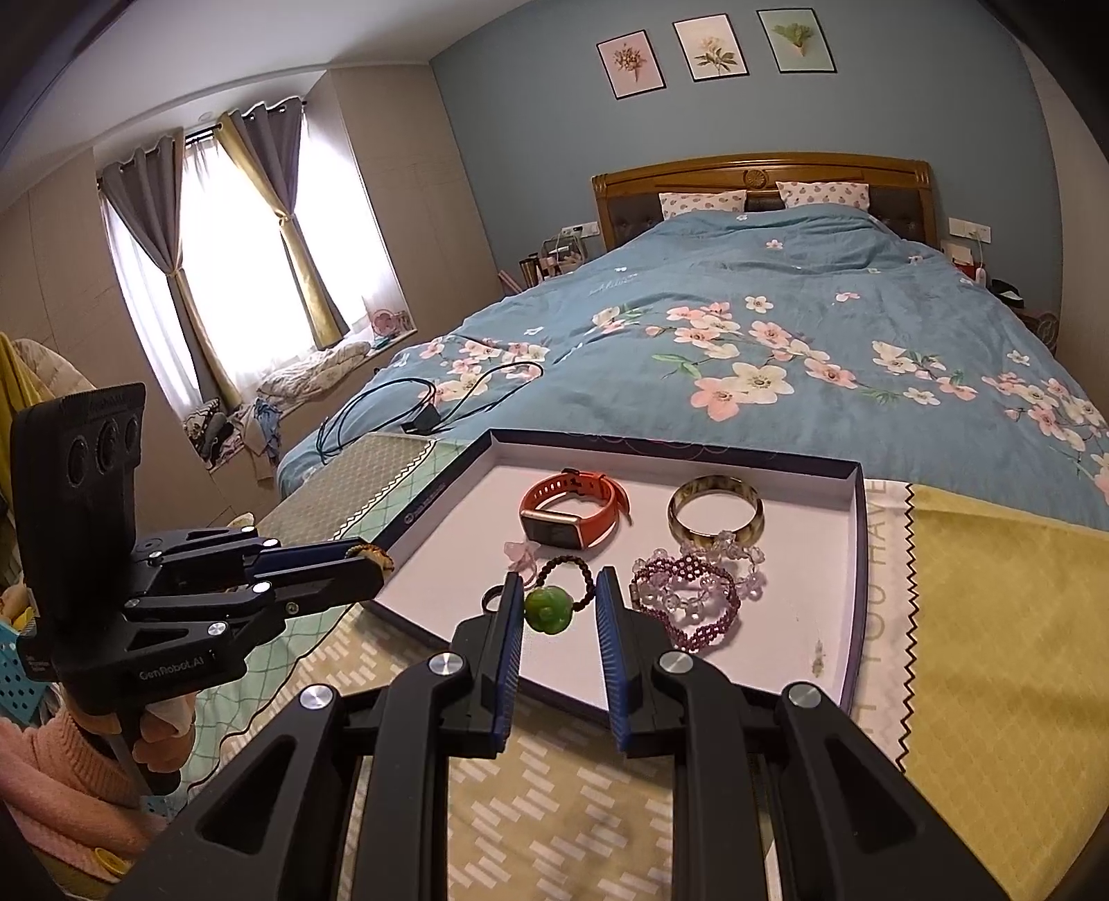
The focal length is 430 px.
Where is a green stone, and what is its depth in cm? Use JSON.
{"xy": [548, 608], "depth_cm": 12.2}
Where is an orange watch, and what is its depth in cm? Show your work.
Pixel: (560, 530)
Edge pixels: (525, 534), (619, 486)
Size in pixels = sqrt((619 - 525)**2 + (534 - 486)**2) = 106 px
True size ~ 7.1 cm
Distance = focal length * true size / size in pixels = 430 * 7.1 / 106 = 28.8 cm
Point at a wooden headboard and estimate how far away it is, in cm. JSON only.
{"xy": [629, 208], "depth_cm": 195.5}
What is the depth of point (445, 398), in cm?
83.8
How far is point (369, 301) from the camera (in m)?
2.45
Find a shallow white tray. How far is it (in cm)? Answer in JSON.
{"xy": [444, 543], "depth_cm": 31.7}
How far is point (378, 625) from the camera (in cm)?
26.3
